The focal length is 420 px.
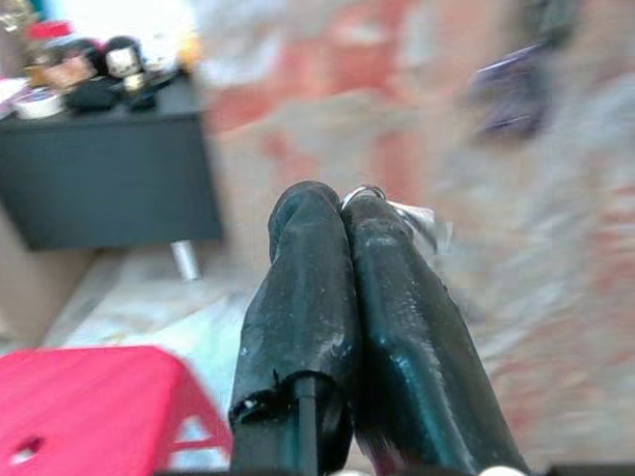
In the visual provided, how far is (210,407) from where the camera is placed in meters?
0.595

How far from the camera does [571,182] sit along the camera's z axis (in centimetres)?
29.2

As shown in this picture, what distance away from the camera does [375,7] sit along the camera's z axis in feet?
0.739

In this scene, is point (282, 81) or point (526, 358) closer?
point (282, 81)

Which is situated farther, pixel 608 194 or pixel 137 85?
pixel 137 85

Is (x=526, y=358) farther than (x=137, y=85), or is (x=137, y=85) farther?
(x=137, y=85)

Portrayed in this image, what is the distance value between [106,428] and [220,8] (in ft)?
1.457

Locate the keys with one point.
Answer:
[401, 213]

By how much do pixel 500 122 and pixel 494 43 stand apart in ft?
0.163

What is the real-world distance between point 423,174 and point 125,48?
1123 mm

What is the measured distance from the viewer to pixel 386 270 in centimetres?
6.3

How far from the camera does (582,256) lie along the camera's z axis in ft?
1.088

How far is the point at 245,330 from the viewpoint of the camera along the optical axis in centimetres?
6.1

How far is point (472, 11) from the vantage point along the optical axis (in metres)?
0.227

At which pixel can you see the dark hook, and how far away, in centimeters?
[512, 88], 25.1 centimeters

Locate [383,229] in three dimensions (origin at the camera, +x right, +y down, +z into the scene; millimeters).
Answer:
(11, -2, 72)

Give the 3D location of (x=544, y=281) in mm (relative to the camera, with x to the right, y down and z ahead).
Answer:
(187, 36, 344)

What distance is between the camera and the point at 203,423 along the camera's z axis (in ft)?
1.900

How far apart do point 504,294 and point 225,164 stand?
25.0 centimetres
